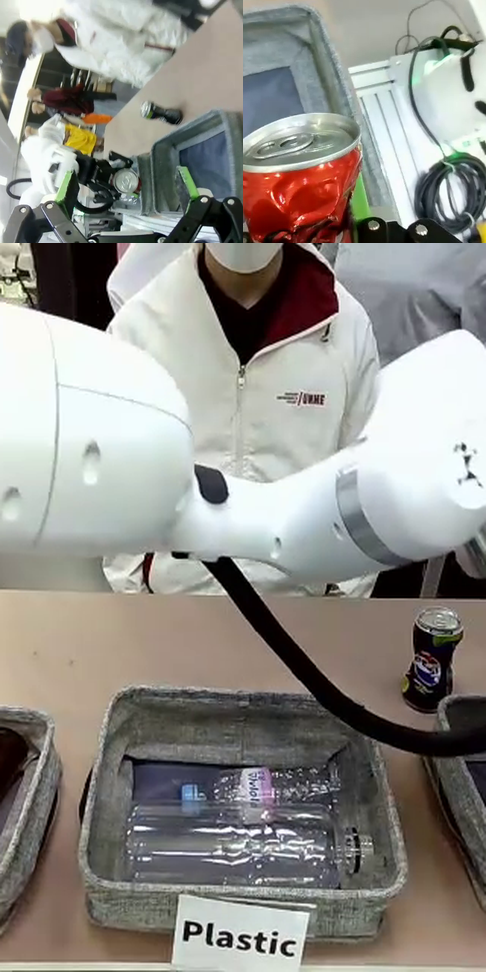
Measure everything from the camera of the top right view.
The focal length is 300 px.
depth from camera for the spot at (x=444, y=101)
18.9 inches
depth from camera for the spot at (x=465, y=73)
16.3 inches
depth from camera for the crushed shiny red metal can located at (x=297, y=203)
4.3 inches
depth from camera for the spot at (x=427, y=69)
21.8 inches
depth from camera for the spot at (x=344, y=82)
11.4 inches
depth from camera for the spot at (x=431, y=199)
19.8 inches
